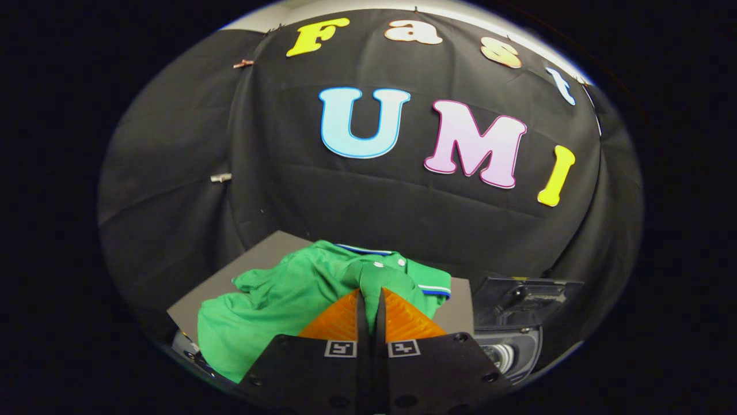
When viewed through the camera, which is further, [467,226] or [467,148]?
[467,226]

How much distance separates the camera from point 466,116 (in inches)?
19.79

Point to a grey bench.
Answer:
[458,314]

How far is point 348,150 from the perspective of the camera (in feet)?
2.13

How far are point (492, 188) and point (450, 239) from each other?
11.26 inches

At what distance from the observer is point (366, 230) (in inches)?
30.86

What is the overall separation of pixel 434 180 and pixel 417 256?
376 mm

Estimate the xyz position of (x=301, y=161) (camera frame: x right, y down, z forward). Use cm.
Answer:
(-28.7, -25.2, 70.3)

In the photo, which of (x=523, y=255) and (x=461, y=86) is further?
(x=523, y=255)

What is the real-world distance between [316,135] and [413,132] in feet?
1.17

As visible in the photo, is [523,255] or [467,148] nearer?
[467,148]

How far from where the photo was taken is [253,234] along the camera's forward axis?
0.92 m

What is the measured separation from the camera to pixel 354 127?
0.60 m

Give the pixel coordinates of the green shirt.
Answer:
(288, 300)

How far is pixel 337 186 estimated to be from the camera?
72.4 cm

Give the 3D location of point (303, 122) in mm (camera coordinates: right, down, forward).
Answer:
(-269, -419, 621)

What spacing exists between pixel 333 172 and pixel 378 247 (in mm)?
408

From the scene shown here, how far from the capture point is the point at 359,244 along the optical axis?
0.82m

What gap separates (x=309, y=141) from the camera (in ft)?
2.15
